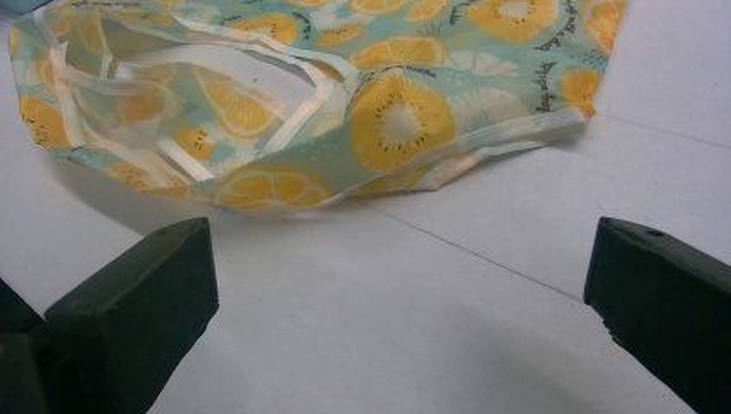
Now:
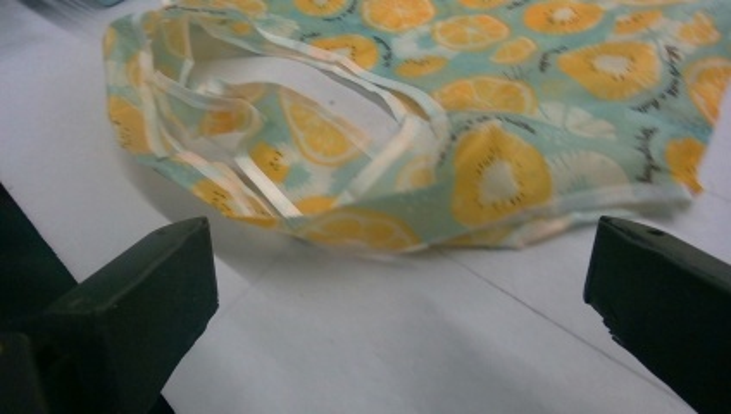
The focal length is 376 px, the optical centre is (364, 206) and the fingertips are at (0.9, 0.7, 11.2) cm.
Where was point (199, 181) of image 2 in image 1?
[114, 163]
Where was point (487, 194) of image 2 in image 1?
[389, 137]
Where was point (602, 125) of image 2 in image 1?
[506, 65]
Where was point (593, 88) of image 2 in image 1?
[499, 34]
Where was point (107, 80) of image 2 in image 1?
[16, 80]
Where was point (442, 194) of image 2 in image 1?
[342, 140]
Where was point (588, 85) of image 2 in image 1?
[494, 31]
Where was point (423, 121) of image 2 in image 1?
[336, 83]
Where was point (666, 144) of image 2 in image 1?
[562, 74]
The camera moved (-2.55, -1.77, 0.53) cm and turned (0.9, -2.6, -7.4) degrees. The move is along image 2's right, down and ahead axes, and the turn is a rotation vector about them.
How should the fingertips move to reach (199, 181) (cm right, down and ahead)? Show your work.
Match in image 1: (114, 163)
Lens distortion: small
Corrected for the turn = (114, 163) rotated by (-0.9, 2.6, 7.4) degrees = (145, 140)
Disparity in x = 145 - 199 = -54 px
Pixels from centre = 145 - 364 = -219 px
Depth = (focal length · move right - pixels from centre · move ahead) / disparity = (376 · (-2.55) - (-219) · 0.53) / (-54) = (-958.8 - (-116.07)) / (-54) = -842.73 / (-54) = 15.6 cm
Right of the camera = (x - centre x) · depth / focal length = (199 - 364) · 15.6 / 376 = -6.8 cm
Down from the camera = (y - centre y) · depth / focal length = (181 - 206) · 15.6 / 376 = -1.0 cm
From the fingertips = (right, down, depth) - fingertips = (-6.8, -1.0, 15.6) - (0.9, 0.7, 11.2) = (-7.7, -1.7, 4.4) cm
Between the fingers? no
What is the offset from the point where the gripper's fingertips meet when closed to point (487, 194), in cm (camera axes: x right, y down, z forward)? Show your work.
Match in image 1: (389, 137)
Lens distortion: small
Corrected for the turn = (389, 137) rotated by (-0.9, 2.6, 7.4) degrees = (414, 148)
Disparity in x = 414 - 487 = -73 px
Pixels from centre = 414 - 364 = 50 px
Depth = (focal length · move right - pixels from centre · move ahead) / disparity = (376 · (-2.55) - 50 · 0.53) / (-73) = (-958.8 - 26.5) / (-73) = -985.3 / (-73) = 13.5 cm
Right of the camera = (x - centre x) · depth / focal length = (487 - 364) · 13.5 / 376 = 4.4 cm
Down from the camera = (y - centre y) · depth / focal length = (194 - 206) · 13.5 / 376 = -0.4 cm
From the fingertips = (right, down, depth) - fingertips = (4.4, -0.4, 13.5) - (0.9, 0.7, 11.2) = (3.5, -1.1, 2.3) cm
Between the fingers? no
